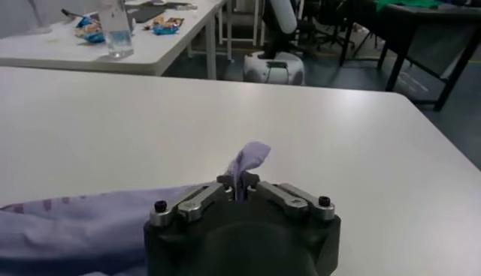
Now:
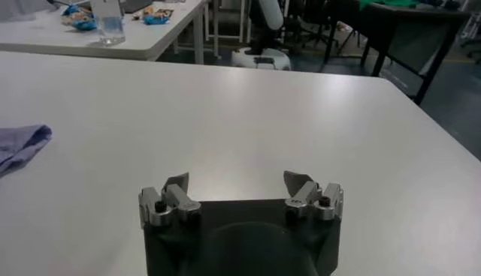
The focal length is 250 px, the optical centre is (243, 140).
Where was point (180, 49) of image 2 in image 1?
[194, 54]
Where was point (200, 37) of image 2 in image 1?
[212, 42]
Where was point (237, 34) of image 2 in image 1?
[251, 36]
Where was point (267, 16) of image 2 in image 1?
[281, 20]
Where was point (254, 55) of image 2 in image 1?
[267, 60]
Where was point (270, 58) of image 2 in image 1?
[283, 63]
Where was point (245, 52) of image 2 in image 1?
[258, 56]
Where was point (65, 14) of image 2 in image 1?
[78, 26]
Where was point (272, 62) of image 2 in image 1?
[285, 67]
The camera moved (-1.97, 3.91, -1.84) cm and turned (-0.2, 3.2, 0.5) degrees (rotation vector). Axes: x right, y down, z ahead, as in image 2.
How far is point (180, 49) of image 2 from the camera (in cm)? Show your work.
In image 1: (194, 54)
Lens distortion: small
Without the rotation = (194, 54) rotated by (0.2, -3.2, -0.5) degrees = (178, 52)
Disparity in y = 52 - 49 = 3 px, too small to triangulate
Depth ≈ 313.2 cm
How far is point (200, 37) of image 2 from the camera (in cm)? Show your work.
In image 1: (212, 42)
Lens distortion: small
Without the rotation = (212, 42) rotated by (0.2, -3.2, -0.5) degrees = (197, 40)
Disparity in x = 197 - 200 = -3 px, too small to triangulate
Depth ≈ 174.1 cm
